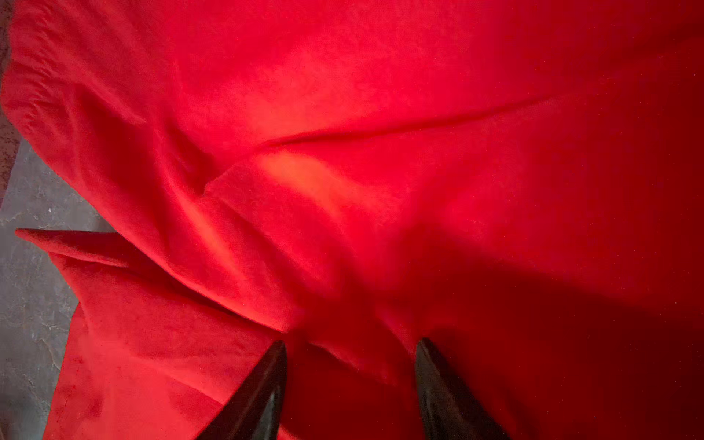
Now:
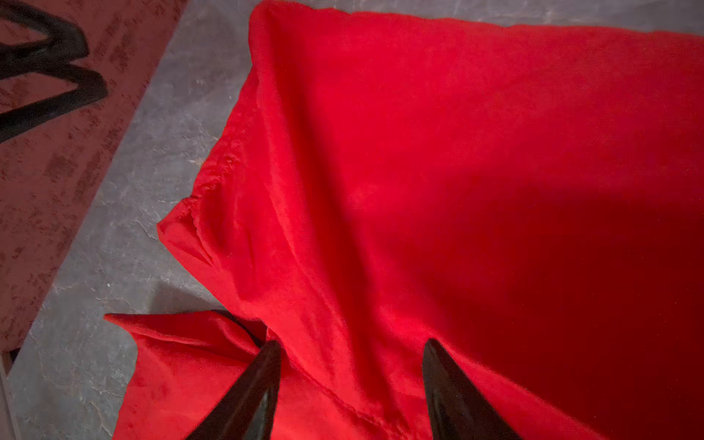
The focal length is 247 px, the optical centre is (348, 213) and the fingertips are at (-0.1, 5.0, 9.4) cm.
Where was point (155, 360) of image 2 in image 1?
[75, 282]
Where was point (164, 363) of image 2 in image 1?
[82, 285]
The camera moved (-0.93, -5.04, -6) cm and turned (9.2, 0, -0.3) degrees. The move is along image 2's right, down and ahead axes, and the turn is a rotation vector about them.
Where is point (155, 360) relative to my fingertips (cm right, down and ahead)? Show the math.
Match in image 1: (75, 282)
Lens distortion: small
Corrected for the turn = (75, 282) rotated by (-9.2, 0, 0.3) degrees = (58, 326)
Parallax in x = 58 − 155 = -97 px
Pixels from centre = 58 − 348 = -290 px
Depth = (focal length × move right − pixels from centre × move ahead) ÷ parallax = (247 × (-0.93) − (-290) × (-6)) ÷ (-97) = (-229.71 − 1740) ÷ (-97) = -1969.71 ÷ (-97) = 20.3 cm
Right of the camera ≈ -15.9 cm
Down from the camera ≈ 11.4 cm
From the fingertips = (right, down, depth) − fingertips = (-15.9, 11.4, 20.3) − (-0.1, 5.0, 9.4) = (-15.8, 6.4, 10.9) cm
Is that point where the fingertips would close? no
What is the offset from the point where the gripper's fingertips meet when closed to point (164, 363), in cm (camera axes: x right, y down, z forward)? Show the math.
Match in image 1: (82, 285)
Lens distortion: small
Corrected for the turn = (82, 285) rotated by (-9.2, 0, 0.3) degrees = (65, 329)
Parallax in x = 65 − 164 = -99 px
Pixels from centre = 65 − 348 = -283 px
Depth = (focal length × move right − pixels from centre × move ahead) ÷ parallax = (247 × (-0.93) − (-283) × (-6)) ÷ (-99) = (-229.71 − 1698) ÷ (-99) = -1927.71 ÷ (-99) = 19.5 cm
Right of the camera ≈ -14.6 cm
Down from the camera ≈ 11.1 cm
From the fingertips = (right, down, depth) − fingertips = (-14.6, 11.1, 19.5) − (-0.1, 5.0, 9.4) = (-14.5, 6.1, 10.1) cm
Is that point where the fingertips would close? no
